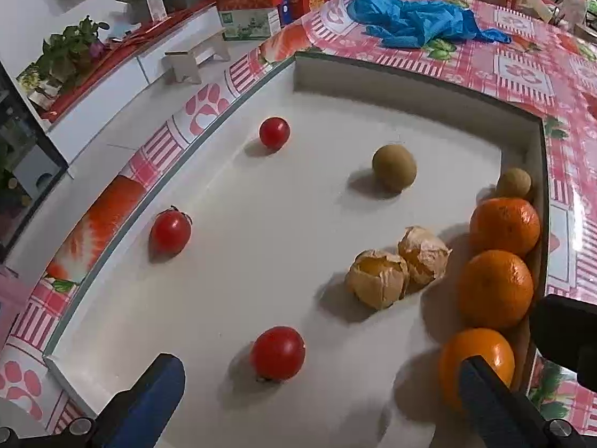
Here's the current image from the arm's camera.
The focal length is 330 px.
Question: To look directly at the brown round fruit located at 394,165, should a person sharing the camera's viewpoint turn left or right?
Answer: right

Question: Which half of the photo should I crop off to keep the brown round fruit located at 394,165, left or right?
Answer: left

